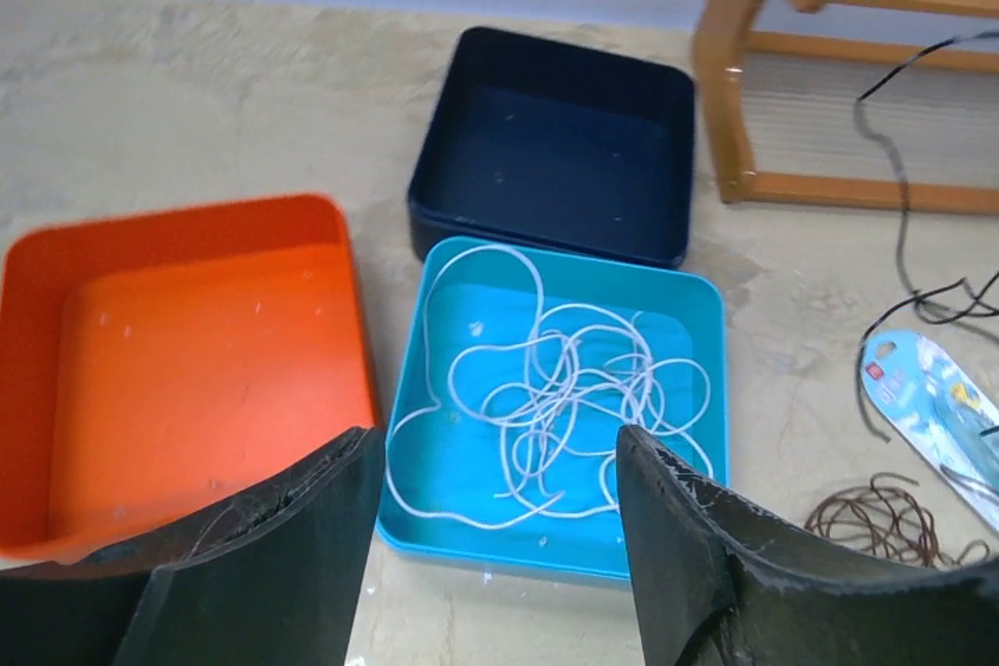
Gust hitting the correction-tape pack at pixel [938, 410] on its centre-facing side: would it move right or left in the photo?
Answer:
Right
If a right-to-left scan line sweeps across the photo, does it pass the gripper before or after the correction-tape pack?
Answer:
After
